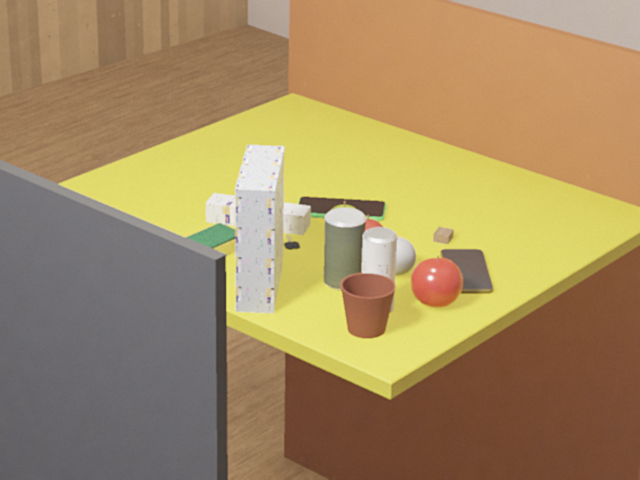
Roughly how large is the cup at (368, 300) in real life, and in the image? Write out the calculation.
True span ≈ 10.5 cm
Edge pixels: (368, 273), (368, 338)
Span in pixels = 338 − 273 = 65 px
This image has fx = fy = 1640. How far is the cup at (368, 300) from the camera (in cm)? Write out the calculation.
Depth = focal length × true span ÷ span in pixels = 1640 × 10.5 ÷ 65 = 264.9 cm
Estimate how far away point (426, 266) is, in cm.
258.5
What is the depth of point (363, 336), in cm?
251.7
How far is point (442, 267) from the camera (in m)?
2.580
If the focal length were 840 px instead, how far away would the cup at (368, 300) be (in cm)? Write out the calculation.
Depth = focal length × true span ÷ span in pixels = 840 × 10.5 ÷ 65 = 135.7 cm
